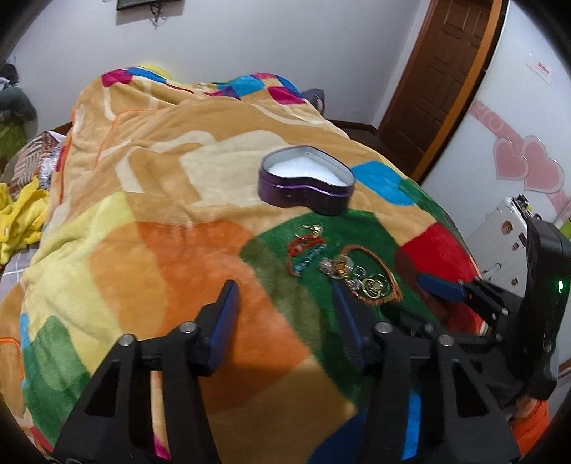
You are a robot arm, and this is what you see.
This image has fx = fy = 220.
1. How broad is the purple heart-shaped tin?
3.7 inches.
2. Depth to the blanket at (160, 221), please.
6.2 inches.
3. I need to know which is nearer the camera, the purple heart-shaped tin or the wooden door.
The purple heart-shaped tin.
